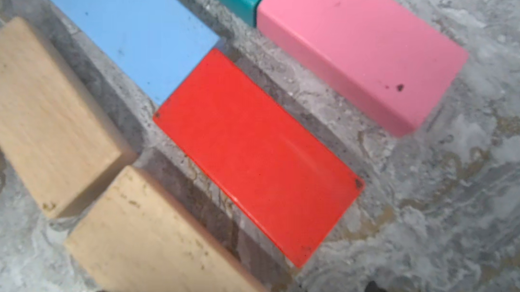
Operator: How far into the scene is the plain wooden block near <64, 147>, counting from the camera in millimeters?
Robot: 97 millimeters.
Operator: How far should the jaws open to grab the red rectangular block near <288, 183> in millimeters?
Robot: 29 millimeters.
Operator: how long the red rectangular block near <288, 183> is in millimeters?
Robot: 59 millimeters.
